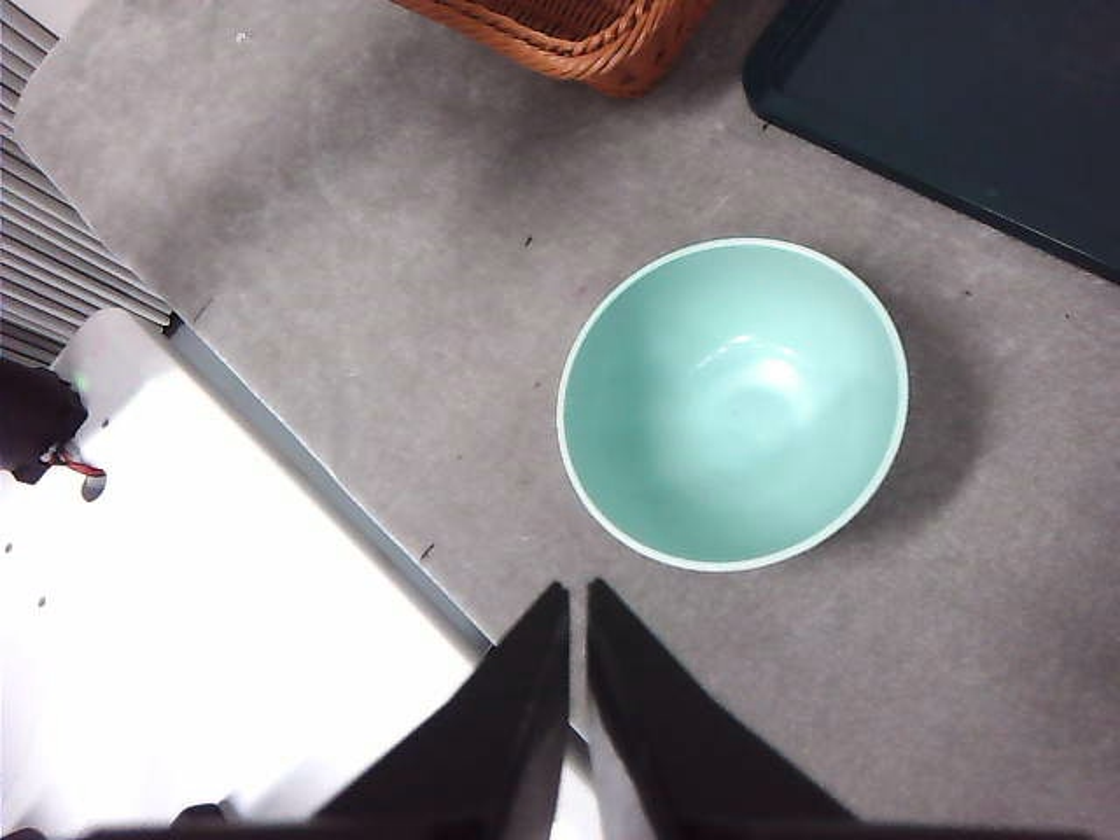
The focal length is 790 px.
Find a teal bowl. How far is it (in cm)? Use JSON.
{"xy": [732, 403], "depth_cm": 32.6}
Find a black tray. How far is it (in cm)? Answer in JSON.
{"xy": [982, 104], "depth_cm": 31.9}
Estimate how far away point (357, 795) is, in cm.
7.0
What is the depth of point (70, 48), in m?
0.624
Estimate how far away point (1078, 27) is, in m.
0.312
